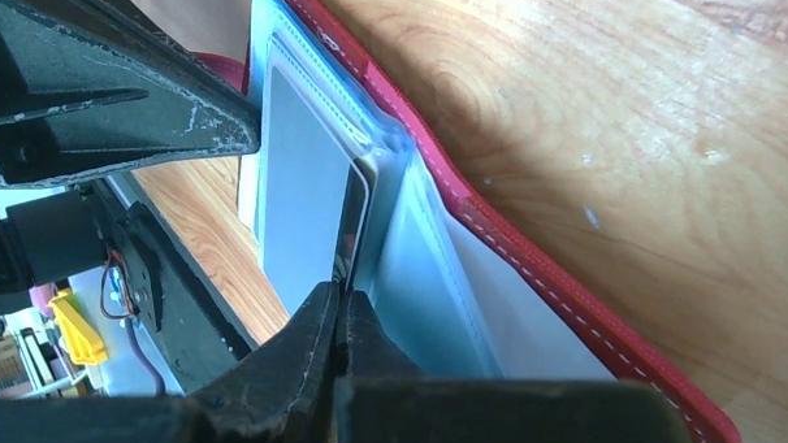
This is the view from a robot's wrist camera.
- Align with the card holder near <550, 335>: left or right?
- right
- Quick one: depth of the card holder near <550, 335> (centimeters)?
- 10.1 cm
